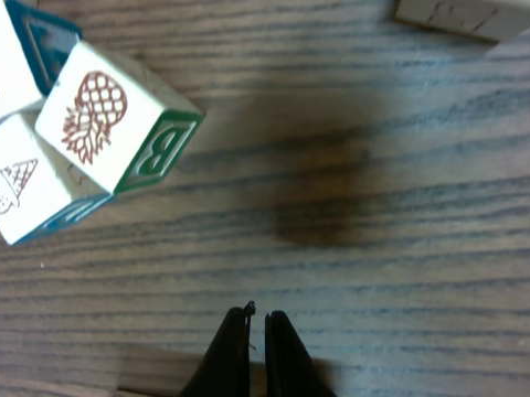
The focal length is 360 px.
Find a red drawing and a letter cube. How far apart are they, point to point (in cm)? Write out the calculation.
Red drawing: pixel (97, 114), depth ≈ 9.5 cm
Letter cube: pixel (39, 196), depth ≈ 10.4 cm
Gap in the image plane ≈ 3.1 cm
Depth gap = 10.4 − 9.5 = 0.9 cm
Distance = √(gap in the image plane² + depth gap²) = √(3.1² + 0.9²) = 3.2 cm
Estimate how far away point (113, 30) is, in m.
0.122
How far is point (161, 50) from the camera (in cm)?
12.0
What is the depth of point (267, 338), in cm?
7.8
